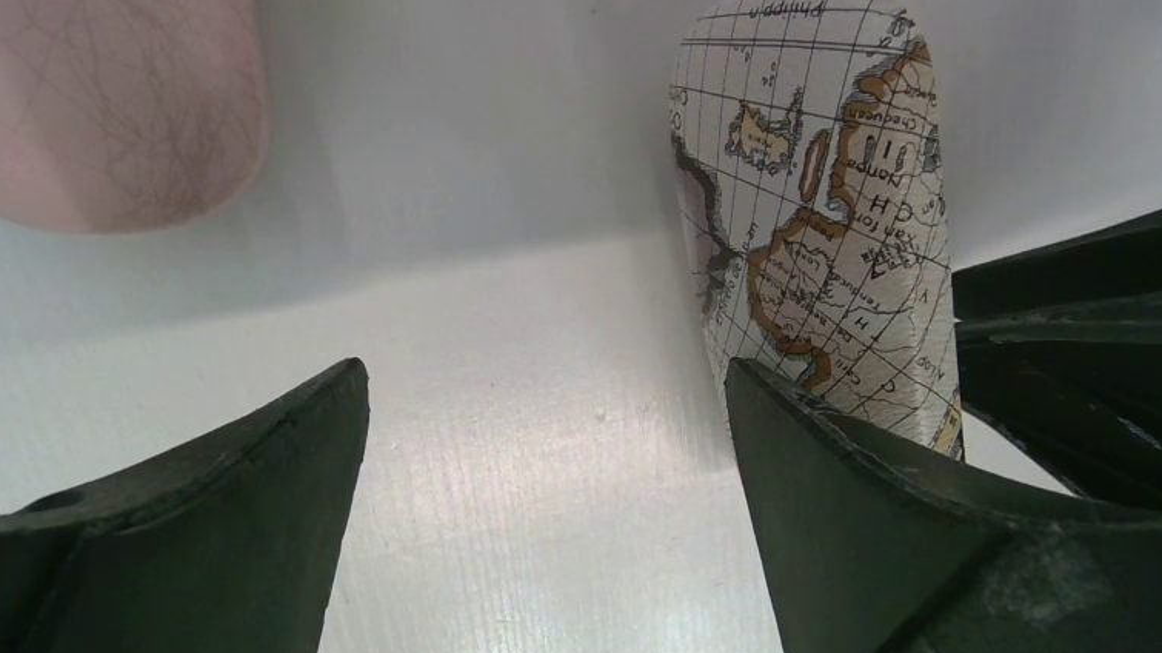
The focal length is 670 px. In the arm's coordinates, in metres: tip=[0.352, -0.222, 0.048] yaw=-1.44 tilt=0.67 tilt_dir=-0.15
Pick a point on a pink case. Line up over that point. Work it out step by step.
Pink case: pixel (82, 71)
Going straight down, the gripper lands at: (518, 326)
Gap right in the picture ≈ -0.083 m
Gap up in the picture ≈ 0.063 m
Picture right, in the arm's axes = (cos(yaw), sin(yaw)) = (cos(-1.44), sin(-1.44)) = (0.130, -0.991)
Picture up, in the arm's axes = (-sin(yaw), cos(yaw)) = (0.991, 0.130)
Move = gap right · picture right + gap up · picture up = -0.083 · (0.130, -0.991) + 0.063 · (0.991, 0.130) = (0.052, 0.090) m
Target = tip + move = (0.352, -0.222) + (0.052, 0.090) = (0.404, -0.132) m
Length of the move = √(0.052² + 0.090²) = 0.104 m
Lined up already (within 0.02 m)? 0.104 ≥ 0.02, so no
